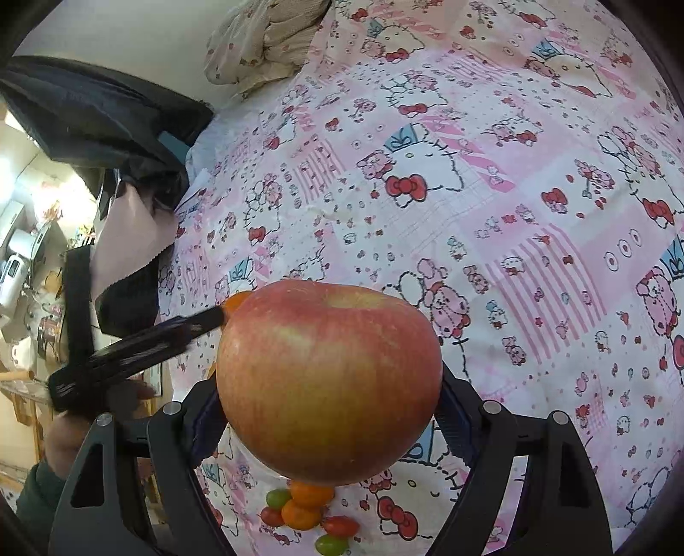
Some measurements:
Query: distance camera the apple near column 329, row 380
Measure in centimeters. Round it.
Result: 7 cm
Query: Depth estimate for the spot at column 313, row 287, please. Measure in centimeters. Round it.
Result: 10 cm
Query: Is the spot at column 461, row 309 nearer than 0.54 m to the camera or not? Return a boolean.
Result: true
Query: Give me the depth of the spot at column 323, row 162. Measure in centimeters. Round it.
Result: 39 cm
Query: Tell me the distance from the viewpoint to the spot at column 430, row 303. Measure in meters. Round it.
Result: 0.24 m
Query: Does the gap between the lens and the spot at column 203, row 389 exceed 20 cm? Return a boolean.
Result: false
